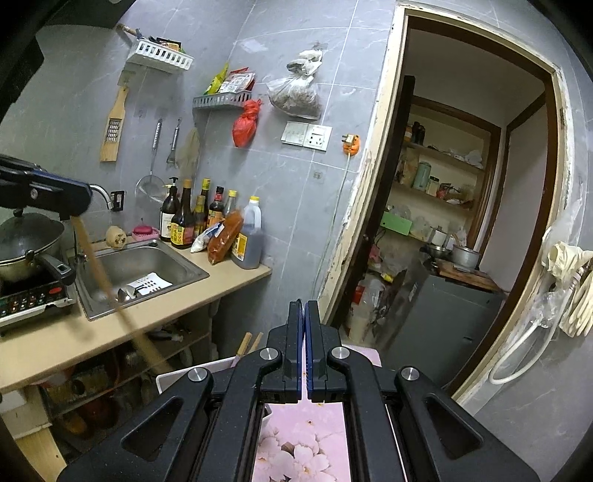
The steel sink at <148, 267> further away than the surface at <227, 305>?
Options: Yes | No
No
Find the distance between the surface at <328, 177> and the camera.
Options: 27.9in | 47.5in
27.9in
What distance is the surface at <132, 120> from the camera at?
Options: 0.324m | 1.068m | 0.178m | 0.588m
0.588m
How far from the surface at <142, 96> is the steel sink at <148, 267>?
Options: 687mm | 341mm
687mm
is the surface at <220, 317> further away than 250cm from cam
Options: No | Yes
No
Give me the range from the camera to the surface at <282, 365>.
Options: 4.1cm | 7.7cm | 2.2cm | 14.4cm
7.7cm
